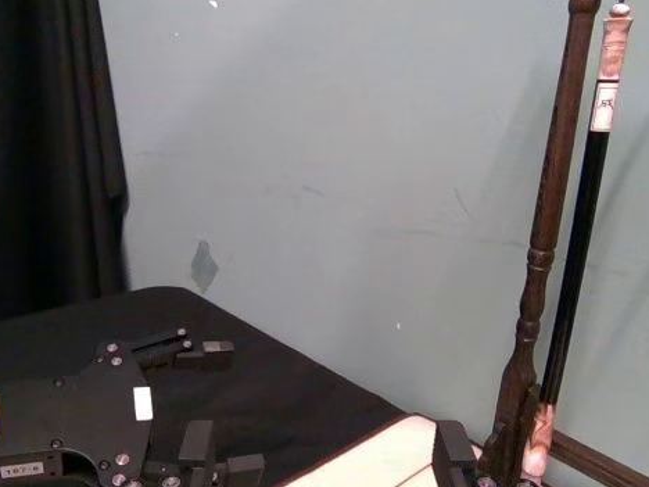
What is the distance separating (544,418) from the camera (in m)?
0.277

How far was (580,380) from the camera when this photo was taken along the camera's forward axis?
38.6cm

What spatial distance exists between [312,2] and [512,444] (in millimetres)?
412

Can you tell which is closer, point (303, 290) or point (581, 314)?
point (581, 314)

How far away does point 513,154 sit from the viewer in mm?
398

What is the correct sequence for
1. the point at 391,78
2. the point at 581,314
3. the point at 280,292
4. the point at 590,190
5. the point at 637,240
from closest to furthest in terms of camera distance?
the point at 590,190, the point at 637,240, the point at 581,314, the point at 391,78, the point at 280,292

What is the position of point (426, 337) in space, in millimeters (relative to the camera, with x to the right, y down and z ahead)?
(89, 83, 481)

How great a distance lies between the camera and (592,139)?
0.236 meters

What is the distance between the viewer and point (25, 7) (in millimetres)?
801

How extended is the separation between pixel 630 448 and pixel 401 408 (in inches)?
7.78

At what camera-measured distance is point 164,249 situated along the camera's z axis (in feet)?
2.699

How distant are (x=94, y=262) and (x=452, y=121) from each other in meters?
0.665

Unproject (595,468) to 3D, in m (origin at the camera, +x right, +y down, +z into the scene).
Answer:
(0.138, 0.115, 0.279)

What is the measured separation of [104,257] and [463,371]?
64.1 cm

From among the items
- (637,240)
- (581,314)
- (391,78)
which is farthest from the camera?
(391,78)

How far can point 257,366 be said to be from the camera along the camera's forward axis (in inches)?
22.21

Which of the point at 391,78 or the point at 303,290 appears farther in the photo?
the point at 303,290

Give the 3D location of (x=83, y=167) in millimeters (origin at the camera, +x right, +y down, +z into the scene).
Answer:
(-373, -118, 832)

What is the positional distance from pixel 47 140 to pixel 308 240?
0.516 meters

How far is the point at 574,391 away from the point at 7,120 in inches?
33.39

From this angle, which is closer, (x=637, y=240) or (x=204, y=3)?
(x=637, y=240)

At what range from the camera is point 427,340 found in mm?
480

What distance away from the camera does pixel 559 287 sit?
38.7 cm
